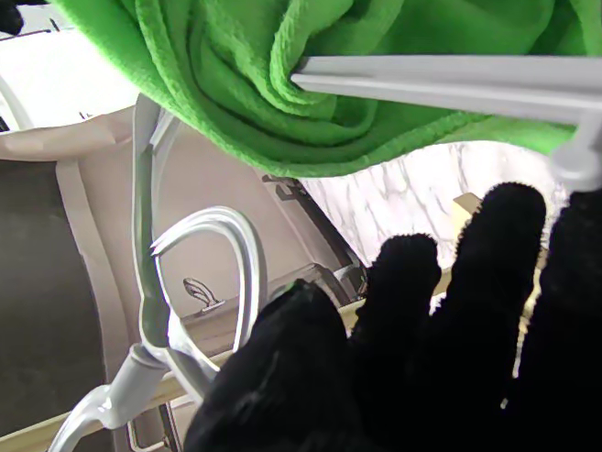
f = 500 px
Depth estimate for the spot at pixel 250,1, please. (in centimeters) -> 16.4 centimeters
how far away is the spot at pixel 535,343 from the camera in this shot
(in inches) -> 3.8 inches
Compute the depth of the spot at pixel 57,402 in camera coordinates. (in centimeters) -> 59.8 centimeters
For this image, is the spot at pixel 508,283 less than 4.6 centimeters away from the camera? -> No
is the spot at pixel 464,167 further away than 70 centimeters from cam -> No
